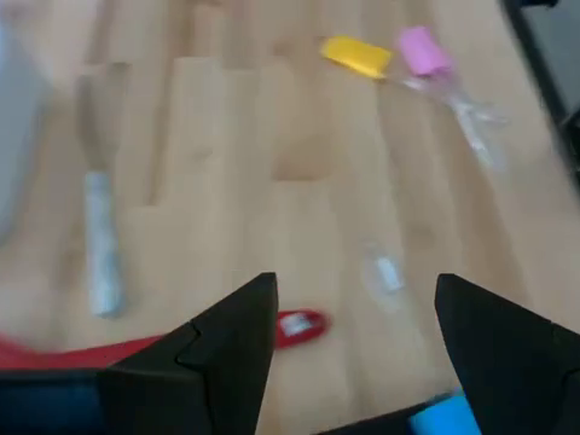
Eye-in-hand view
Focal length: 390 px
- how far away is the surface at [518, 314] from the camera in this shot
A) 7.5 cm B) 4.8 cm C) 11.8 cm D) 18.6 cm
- A) 7.5 cm
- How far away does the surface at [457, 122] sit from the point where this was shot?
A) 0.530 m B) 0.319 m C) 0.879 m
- B) 0.319 m
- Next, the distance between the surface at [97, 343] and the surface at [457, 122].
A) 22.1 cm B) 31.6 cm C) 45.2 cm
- B) 31.6 cm
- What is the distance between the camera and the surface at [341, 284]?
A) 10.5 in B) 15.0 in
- A) 10.5 in
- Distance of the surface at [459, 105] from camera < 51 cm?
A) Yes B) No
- A) Yes
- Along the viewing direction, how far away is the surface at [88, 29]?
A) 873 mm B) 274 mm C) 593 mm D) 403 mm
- D) 403 mm
